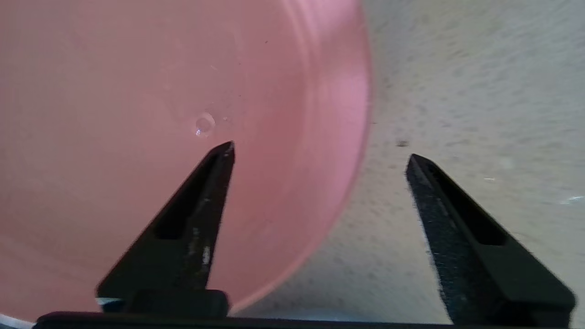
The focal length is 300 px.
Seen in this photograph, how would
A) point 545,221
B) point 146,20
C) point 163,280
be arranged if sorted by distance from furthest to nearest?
point 545,221 → point 146,20 → point 163,280

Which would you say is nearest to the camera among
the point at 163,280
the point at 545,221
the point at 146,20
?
the point at 163,280

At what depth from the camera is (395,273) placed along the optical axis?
6.68 inches

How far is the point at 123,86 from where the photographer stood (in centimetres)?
13.4

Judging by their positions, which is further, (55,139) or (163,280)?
(55,139)

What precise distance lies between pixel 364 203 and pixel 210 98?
0.094 meters

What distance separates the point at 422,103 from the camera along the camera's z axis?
0.482 ft

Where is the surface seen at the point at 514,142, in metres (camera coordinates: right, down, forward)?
(0.117, -0.014, 0.155)

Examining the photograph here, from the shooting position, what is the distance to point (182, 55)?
134 mm

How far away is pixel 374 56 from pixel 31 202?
0.574 ft

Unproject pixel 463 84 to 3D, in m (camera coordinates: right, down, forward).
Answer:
(0.084, -0.041, 0.145)

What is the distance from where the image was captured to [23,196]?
0.137m

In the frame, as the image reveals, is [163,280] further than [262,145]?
No

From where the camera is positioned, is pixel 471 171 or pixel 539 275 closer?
pixel 539 275

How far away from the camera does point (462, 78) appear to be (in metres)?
0.144

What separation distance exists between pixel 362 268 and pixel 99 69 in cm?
16.3

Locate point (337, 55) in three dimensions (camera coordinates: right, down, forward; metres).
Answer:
(0.020, -0.052, 0.136)

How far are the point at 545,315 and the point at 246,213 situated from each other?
120 millimetres

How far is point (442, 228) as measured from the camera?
87mm

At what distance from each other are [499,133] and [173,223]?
16.1cm

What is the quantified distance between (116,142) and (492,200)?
0.647 ft

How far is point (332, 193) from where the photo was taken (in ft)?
0.491

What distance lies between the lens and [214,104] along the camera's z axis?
14.3 cm
